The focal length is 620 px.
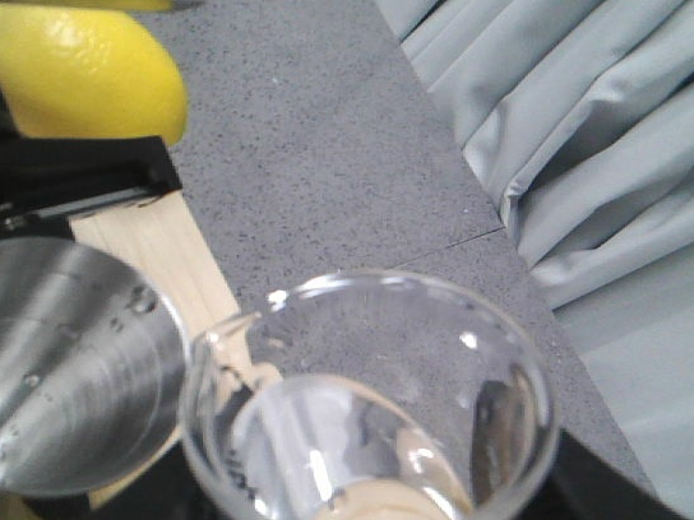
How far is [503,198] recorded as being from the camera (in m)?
0.549

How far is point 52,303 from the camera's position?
12.4cm

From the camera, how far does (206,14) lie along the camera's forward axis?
1.379 ft

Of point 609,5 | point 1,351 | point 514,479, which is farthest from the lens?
point 609,5

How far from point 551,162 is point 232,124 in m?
0.274

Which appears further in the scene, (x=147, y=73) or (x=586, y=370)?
(x=586, y=370)

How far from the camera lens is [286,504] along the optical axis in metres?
0.110

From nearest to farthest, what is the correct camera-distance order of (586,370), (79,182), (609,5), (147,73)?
(79,182)
(147,73)
(609,5)
(586,370)

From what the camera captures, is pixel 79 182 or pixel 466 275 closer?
pixel 79 182

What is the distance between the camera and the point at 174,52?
0.385 m

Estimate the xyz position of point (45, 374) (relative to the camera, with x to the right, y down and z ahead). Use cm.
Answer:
(-6.0, 2.3, 12.9)

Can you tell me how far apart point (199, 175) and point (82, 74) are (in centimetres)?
12.1

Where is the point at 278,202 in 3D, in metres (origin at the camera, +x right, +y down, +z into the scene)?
(-0.041, -0.035, 0.382)

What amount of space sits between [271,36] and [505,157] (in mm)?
223

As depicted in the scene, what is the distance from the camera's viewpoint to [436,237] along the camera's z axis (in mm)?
479

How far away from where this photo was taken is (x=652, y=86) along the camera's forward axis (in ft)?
1.454

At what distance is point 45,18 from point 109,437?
0.173 metres

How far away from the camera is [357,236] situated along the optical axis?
0.416 metres

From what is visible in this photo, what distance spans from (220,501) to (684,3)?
0.473 meters

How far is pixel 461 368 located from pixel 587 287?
1.484 ft

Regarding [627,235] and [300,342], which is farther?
[627,235]

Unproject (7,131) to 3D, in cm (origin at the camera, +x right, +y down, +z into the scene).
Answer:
(-7.8, -3.0, 14.9)

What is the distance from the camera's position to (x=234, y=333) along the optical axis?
10.0 centimetres
